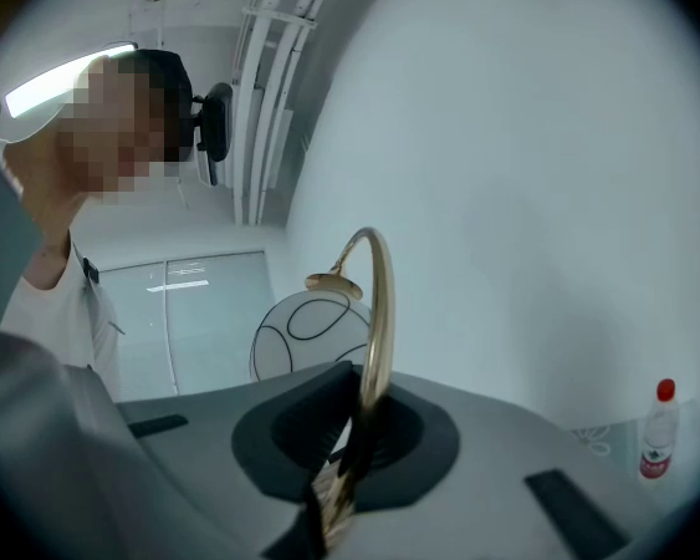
<question>What depth would a depth sensor at the camera report for the point at (235,256)?</question>
<answer>roughly 2002mm</answer>
<question>How far do you reckon the point at (195,329) is from the point at (277,102)?</question>
<answer>roughly 2147mm</answer>
<question>Determine whether the point at (388,125) is positioned farther from the camera than the point at (345,198). (yes/no)</question>
<answer>no</answer>
<question>Which sits in front relative to the camera, the point at (195,329) or the point at (277,102)?</question>
<answer>the point at (277,102)</answer>
<question>What's the distance to the point at (180,342) from the camera position?</question>
<answer>roughly 1448mm</answer>
